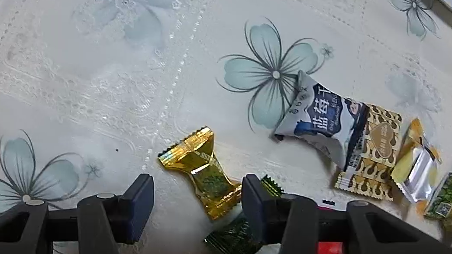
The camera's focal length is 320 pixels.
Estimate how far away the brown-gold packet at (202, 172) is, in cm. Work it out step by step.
Physical size ≈ 5.0 cm
Edges: (182, 140), (227, 211)
Size in the image = √((227 − 182)² + (211 − 140)²) = 84 px
Depth = focal length × physical size ÷ size in the image = 320 × 5.0 ÷ 84 = 19.0 cm
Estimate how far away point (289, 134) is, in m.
0.20
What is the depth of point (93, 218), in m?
0.09
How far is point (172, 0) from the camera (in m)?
0.21
